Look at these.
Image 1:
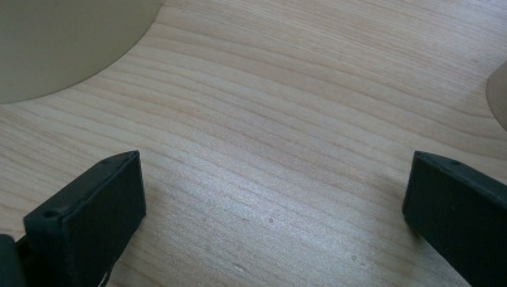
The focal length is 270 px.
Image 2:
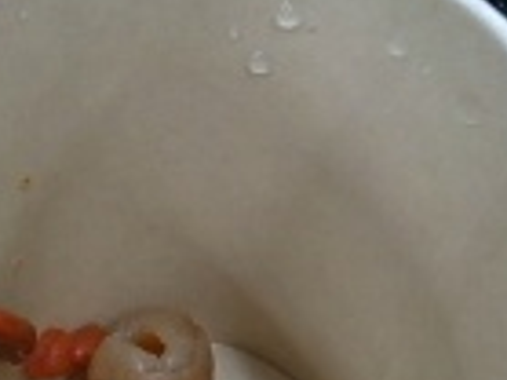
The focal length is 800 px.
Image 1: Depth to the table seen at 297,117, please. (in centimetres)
11.5 cm
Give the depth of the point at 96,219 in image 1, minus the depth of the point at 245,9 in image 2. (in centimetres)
-5.1 cm
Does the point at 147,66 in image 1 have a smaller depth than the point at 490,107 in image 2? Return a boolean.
false
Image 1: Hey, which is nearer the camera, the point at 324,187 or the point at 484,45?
the point at 324,187
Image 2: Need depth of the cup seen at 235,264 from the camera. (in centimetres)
16.6 cm
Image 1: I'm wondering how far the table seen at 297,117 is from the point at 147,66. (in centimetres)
7.4 cm
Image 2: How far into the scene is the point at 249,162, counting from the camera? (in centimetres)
14.3 cm
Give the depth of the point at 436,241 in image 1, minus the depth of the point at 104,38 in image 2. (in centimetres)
-3.6 cm
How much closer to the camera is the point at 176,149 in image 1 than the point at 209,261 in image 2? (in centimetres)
5.8 cm
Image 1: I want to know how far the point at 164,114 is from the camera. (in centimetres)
11.6 cm
